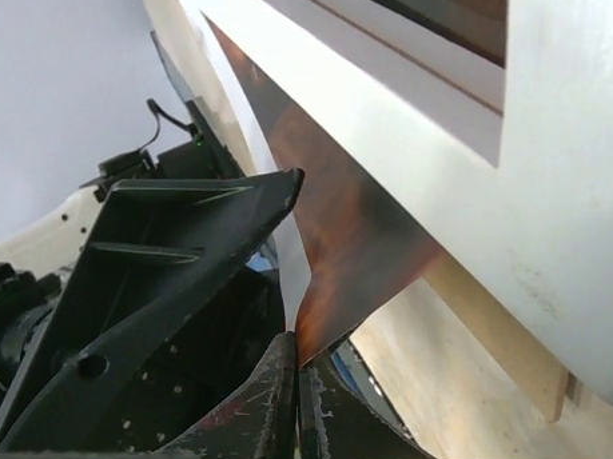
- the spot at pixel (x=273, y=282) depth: 228 millimeters
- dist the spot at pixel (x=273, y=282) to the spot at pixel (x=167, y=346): 49 millimeters
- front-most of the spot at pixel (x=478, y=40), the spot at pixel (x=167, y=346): the spot at pixel (x=478, y=40)
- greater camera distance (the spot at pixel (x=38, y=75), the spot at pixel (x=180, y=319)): the spot at pixel (x=38, y=75)
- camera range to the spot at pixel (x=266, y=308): 225 millimeters
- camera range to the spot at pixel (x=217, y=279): 160 millimeters
